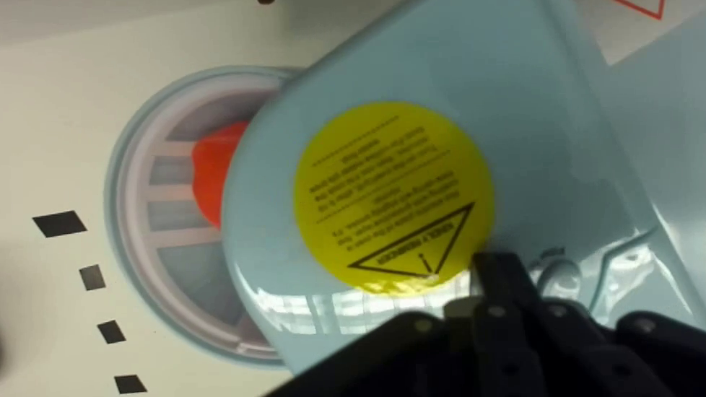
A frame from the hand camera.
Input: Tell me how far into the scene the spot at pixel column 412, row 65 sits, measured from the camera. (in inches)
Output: 6.2 inches from the camera.
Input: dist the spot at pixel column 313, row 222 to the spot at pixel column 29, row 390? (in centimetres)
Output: The distance is about 44.4 centimetres.
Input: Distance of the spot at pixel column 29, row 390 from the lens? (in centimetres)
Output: Approximately 48.7 centimetres.
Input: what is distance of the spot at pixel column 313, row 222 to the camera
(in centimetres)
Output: Maybe 17.6 centimetres.
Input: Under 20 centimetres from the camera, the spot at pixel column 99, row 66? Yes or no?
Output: No
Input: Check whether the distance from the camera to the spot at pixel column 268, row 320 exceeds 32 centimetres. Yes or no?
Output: No
